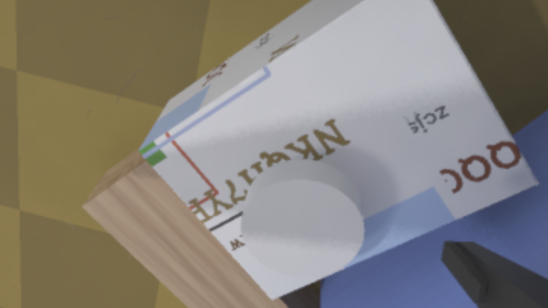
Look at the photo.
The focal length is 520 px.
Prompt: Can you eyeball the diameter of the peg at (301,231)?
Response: ~0.027 metres

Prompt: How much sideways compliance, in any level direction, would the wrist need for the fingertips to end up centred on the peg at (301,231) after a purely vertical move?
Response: ~0.025 metres

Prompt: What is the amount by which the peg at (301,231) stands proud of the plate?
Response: ~0.009 metres

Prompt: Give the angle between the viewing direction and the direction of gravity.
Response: ~30°

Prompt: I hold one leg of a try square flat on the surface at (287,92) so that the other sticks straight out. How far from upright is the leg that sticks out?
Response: ~0°

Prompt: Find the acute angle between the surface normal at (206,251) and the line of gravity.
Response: ~0°

